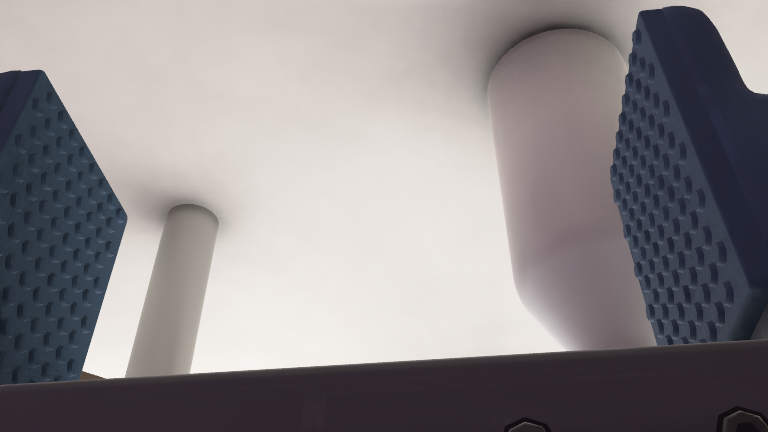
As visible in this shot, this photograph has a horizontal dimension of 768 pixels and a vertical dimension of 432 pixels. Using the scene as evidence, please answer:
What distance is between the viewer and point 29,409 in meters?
0.07

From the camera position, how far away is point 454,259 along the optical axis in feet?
1.19

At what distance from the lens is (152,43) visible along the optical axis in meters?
0.27

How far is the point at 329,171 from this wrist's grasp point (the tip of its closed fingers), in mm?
187

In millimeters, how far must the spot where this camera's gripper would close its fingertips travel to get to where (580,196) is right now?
100

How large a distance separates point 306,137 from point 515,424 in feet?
0.81

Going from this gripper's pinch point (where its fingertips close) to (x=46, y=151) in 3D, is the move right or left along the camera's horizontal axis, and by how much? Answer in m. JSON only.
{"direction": "left", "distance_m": 0.048}

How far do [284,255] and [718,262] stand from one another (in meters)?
0.29

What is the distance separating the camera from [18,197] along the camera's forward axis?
10.9 centimetres

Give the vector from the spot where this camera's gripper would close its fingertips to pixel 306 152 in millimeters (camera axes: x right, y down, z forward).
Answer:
(-26, -11, 178)

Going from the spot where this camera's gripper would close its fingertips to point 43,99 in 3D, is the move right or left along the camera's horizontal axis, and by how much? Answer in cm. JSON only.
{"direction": "left", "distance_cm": 4.9}

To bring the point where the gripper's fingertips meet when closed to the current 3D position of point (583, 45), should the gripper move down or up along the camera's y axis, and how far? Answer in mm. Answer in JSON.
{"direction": "up", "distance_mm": 43}

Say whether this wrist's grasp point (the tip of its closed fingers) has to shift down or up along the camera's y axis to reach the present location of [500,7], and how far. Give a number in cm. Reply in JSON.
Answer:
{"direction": "up", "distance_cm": 5.7}

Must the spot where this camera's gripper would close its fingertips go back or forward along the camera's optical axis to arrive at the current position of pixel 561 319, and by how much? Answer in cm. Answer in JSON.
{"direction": "forward", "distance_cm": 7.4}

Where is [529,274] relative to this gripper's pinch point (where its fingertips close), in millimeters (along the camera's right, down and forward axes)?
(48, 33, 81)

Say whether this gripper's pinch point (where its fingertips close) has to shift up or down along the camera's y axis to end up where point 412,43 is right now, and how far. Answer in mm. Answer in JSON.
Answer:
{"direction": "up", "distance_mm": 47}

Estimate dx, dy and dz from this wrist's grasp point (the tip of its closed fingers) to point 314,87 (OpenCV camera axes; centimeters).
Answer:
(-2.0, -3.4, 15.2)

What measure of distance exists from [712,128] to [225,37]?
20.5cm

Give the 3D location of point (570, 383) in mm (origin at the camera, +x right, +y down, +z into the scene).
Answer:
(17, 15, 65)

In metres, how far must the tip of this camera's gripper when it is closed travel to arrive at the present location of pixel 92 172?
0.05
